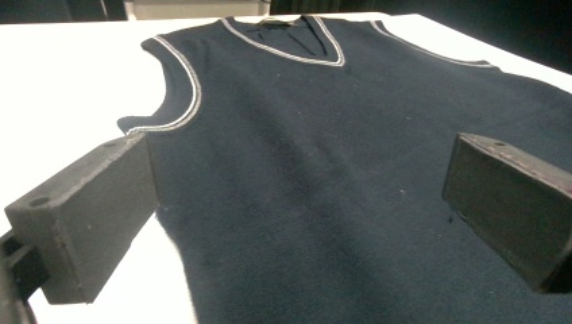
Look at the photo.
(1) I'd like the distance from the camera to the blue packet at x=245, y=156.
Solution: Can't see any blue packet.
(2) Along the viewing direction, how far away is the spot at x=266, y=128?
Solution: 23.4 centimeters.
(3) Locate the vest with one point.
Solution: x=324, y=155
